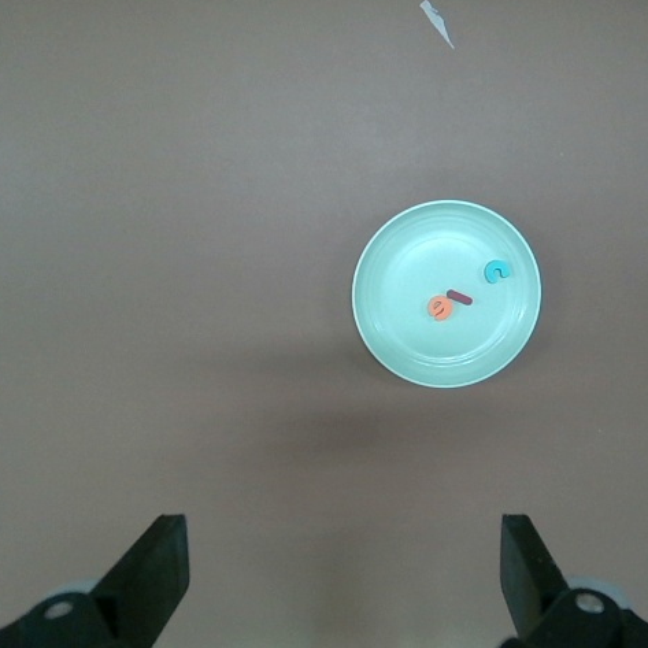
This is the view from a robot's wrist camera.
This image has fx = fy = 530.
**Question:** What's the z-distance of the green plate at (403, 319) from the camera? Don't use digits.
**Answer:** Fifty-eight centimetres.

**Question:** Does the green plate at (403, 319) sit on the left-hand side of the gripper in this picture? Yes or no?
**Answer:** No.

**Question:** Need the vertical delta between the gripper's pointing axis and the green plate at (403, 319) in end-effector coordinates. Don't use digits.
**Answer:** Three centimetres up.

